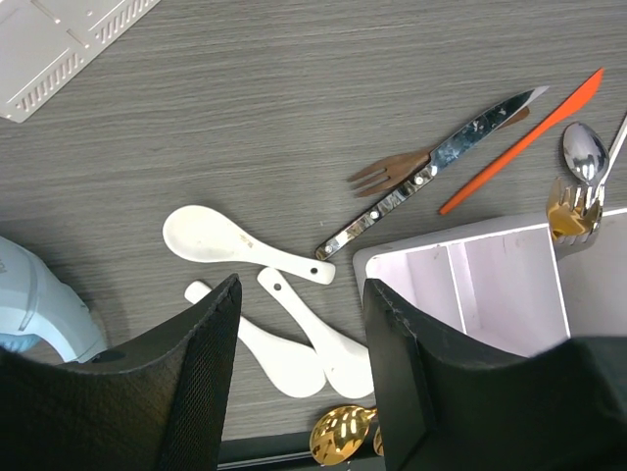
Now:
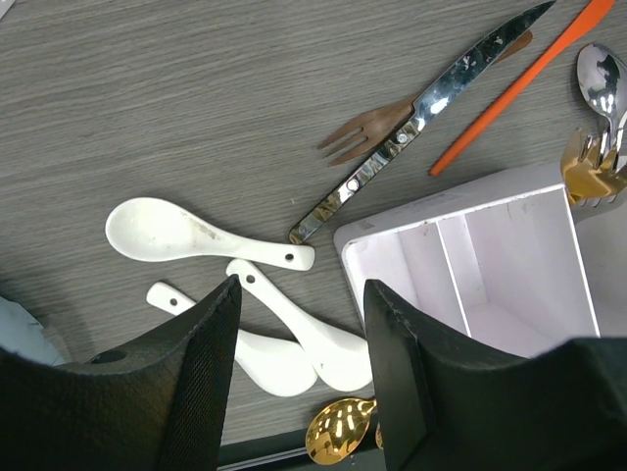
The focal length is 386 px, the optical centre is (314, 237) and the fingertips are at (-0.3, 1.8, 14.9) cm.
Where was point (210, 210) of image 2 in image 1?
[251, 223]
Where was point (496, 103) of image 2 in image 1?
[497, 161]
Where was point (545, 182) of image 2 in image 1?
[534, 222]
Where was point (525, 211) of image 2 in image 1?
[517, 246]
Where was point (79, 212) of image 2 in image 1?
[138, 212]
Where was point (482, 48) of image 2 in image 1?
[488, 116]
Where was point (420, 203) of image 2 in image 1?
[430, 235]
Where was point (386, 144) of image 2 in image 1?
[405, 184]
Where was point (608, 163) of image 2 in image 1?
[581, 207]
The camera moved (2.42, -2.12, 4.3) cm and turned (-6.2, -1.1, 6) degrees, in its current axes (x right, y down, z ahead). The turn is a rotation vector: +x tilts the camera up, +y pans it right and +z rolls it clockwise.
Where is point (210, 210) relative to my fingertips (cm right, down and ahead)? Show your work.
Same point in image 1: (251, 223)
Lens distortion: small
Corrected for the turn = (251, 223) rotated by (6.2, 1.1, -6) degrees = (255, 187)
Disparity in x = 255 − 210 = 45 px
Pixels from centre = 255 − 314 = -59 px
Depth = (focal length × move right − pixels from centre × move ahead) ÷ disparity = (386 × 2.42 − (-59) × 4.3) ÷ 45 = (934.12 − (-253.7)) ÷ 45 = 1187.82 ÷ 45 = 26.4 cm
Right of the camera = (x − centre x) × depth ÷ focal length = (210 − 314) × 26.4 ÷ 386 = -7.1 cm
Down from the camera = (y − centre y) × depth ÷ focal length = (210 − 237) × 26.4 ÷ 386 = -1.8 cm
Offset = (right, down, depth) − fingertips = (-7.1, -1.8, 26.4) − (-0.3, 1.8, 14.9) = (-6.8, -3.6, 11.5) cm
Is that point where the fingertips would close? no
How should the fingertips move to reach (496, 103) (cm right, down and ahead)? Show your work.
Same point in image 1: (497, 161)
Lens distortion: small
Corrected for the turn = (497, 161) rotated by (6.2, 1.1, -6) degrees = (500, 95)
Disparity in y = 95 − 103 = -8 px, too small to triangulate
Estimated depth ≈ 26.4 cm
Right of the camera ≈ 12.6 cm
Down from the camera ≈ -9.3 cm
Offset = (right, down, depth) − fingertips = (12.6, -9.3, 26.4) − (-0.3, 1.8, 14.9) = (12.9, -11.1, 11.5) cm
Is that point where the fingertips would close? no
